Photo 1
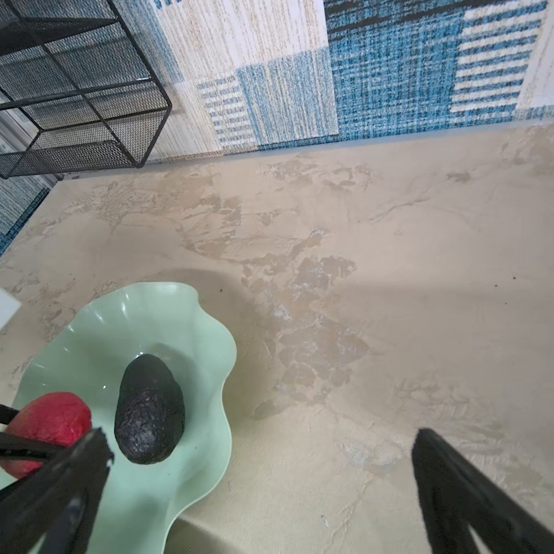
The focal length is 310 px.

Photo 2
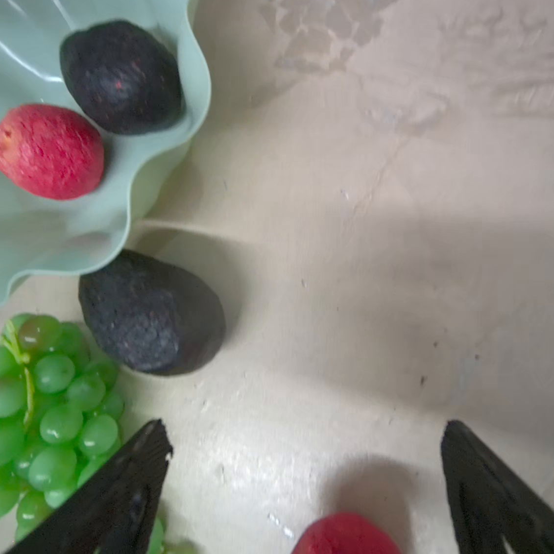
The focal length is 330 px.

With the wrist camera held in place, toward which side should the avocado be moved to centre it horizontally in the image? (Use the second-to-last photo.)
Right
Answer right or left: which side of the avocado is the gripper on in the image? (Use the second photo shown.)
Right
